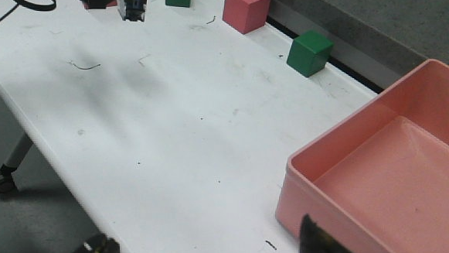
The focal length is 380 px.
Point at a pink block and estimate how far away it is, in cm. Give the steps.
Pixel: (246, 2)
Edge pixels: (225, 3), (267, 12)
Apparent span = √((267 − 225)² + (12 − 3)²) = 43 px
Real span ≈ 8.0 cm
Depth = focal length × real span ÷ apparent span = 380 × 8.0 ÷ 43 = 70.7 cm
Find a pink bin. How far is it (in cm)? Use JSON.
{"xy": [370, 180], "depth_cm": 51.0}
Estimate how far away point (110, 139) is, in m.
0.520
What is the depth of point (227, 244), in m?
0.440
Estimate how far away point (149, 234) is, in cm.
43.7
